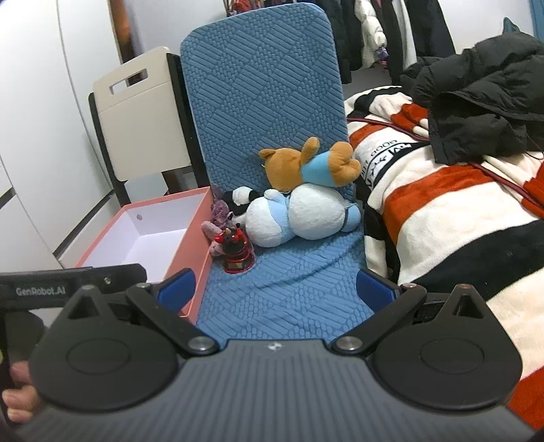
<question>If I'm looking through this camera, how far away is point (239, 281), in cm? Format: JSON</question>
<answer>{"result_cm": 48}</answer>
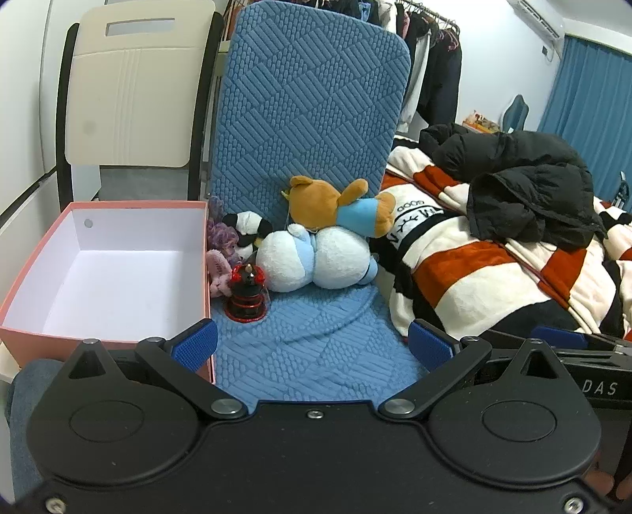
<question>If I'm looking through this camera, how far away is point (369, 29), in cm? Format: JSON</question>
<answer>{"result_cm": 43}</answer>
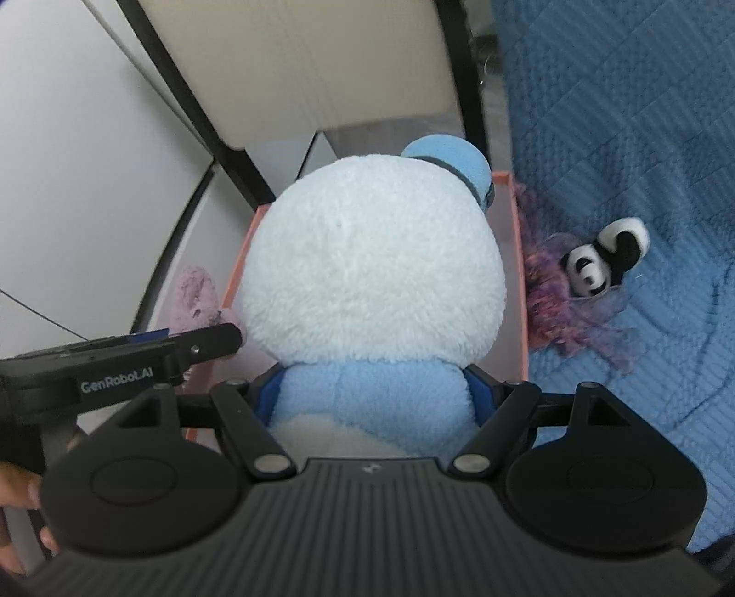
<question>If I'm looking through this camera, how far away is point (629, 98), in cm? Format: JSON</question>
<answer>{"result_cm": 19}</answer>
